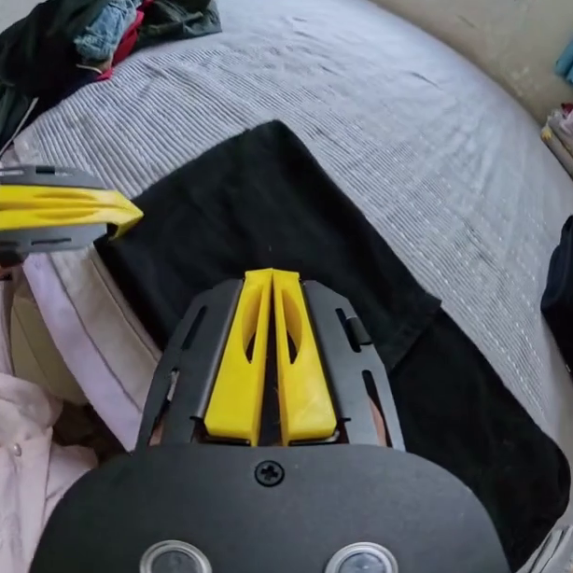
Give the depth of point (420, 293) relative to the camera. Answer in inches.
roughly 13.4 inches
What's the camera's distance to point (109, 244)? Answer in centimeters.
roughly 26.5 centimeters
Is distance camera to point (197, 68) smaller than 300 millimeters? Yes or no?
no
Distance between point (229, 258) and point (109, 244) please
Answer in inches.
roughly 5.9 inches
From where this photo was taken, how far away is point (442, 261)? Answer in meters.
roughly 0.380 meters
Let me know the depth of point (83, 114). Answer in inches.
roughly 12.5 inches
